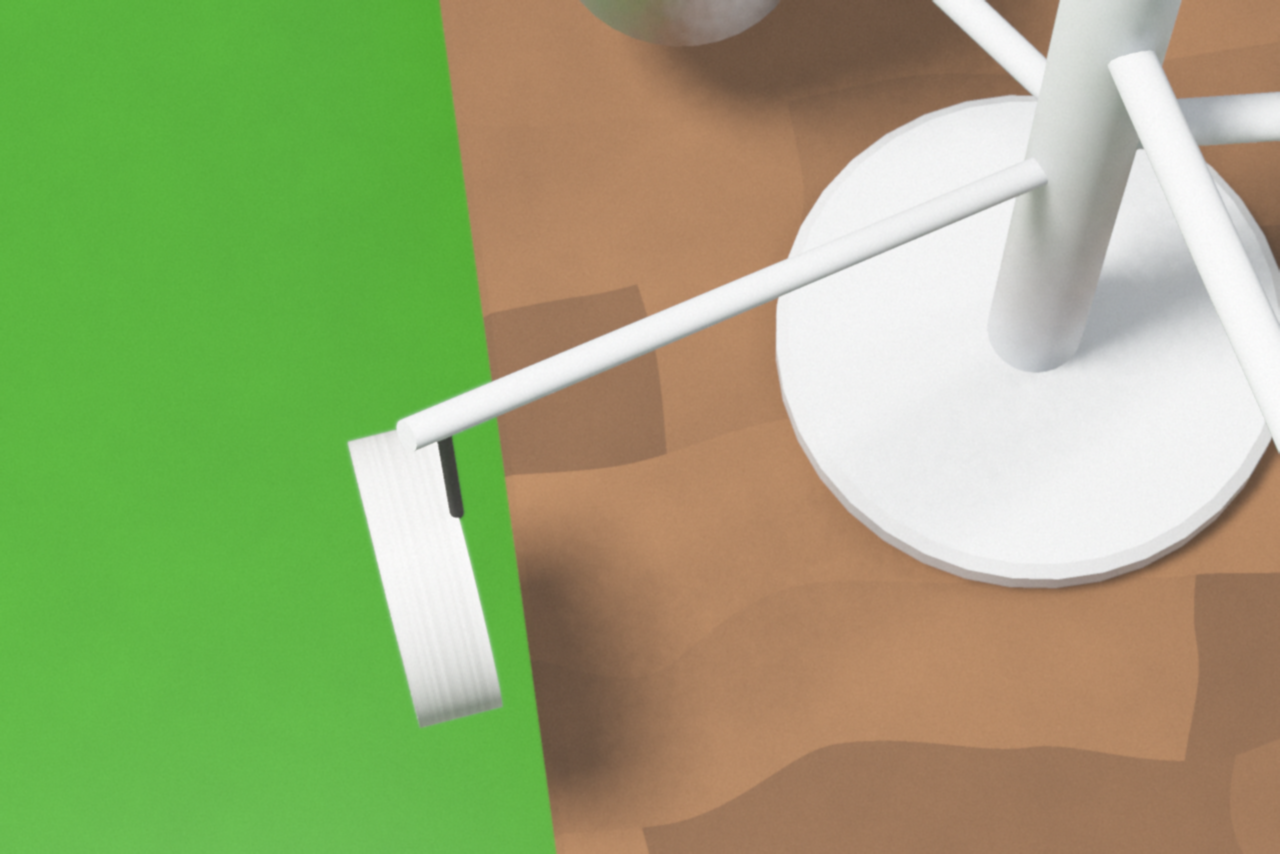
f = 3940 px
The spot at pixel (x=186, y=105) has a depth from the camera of 184 cm.
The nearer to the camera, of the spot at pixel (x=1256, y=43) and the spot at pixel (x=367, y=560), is the spot at pixel (x=1256, y=43).
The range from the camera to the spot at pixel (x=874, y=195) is 100 cm.
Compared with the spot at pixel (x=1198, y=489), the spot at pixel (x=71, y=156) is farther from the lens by 85 cm.
